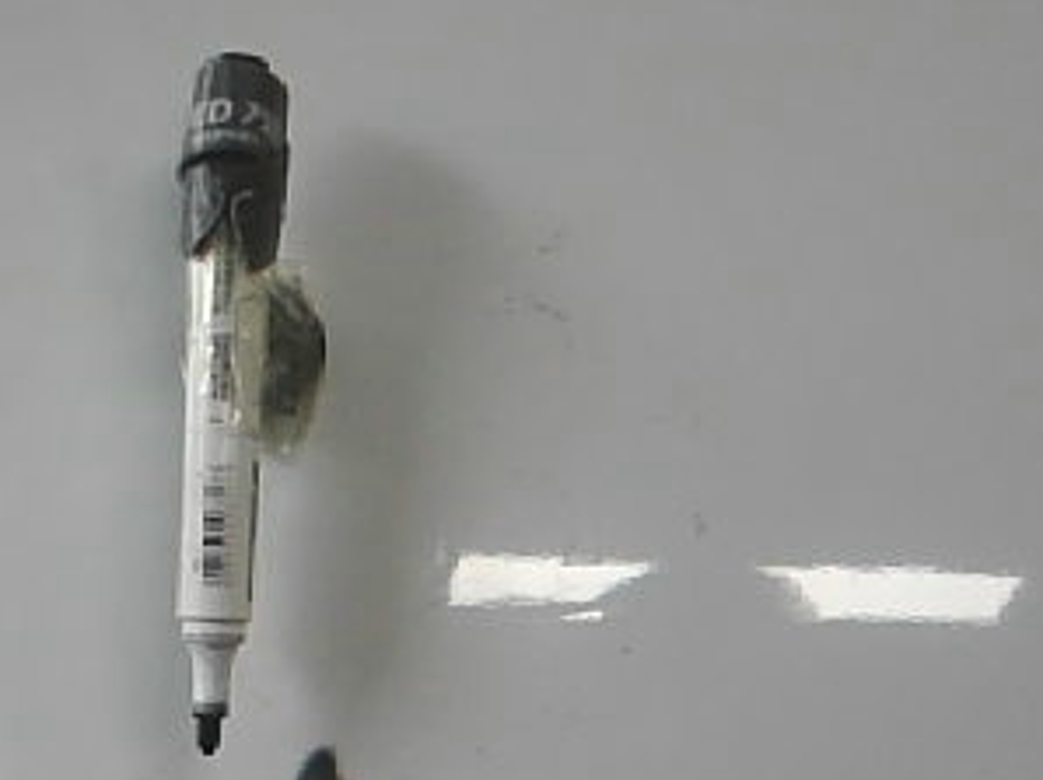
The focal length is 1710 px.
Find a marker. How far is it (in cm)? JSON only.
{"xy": [236, 117], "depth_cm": 33.0}
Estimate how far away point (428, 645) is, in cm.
35.6
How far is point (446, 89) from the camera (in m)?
0.366
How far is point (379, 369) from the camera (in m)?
0.361
